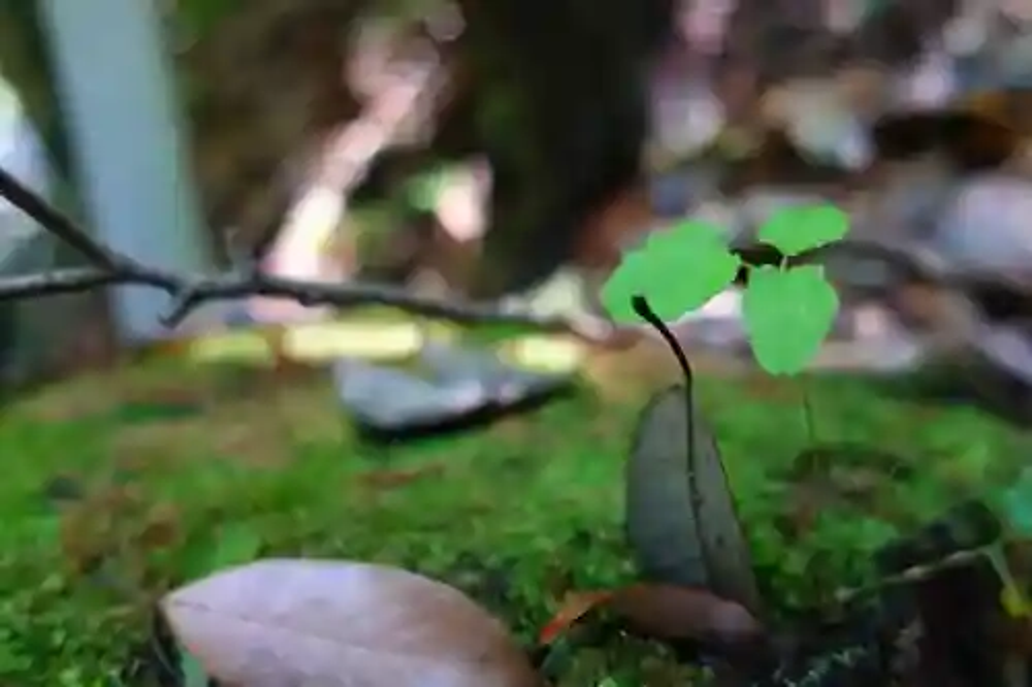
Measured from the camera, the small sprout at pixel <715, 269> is 23.9 cm away.
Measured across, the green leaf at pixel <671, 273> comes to 0.9 cm.
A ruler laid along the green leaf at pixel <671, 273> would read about 1.5 cm.
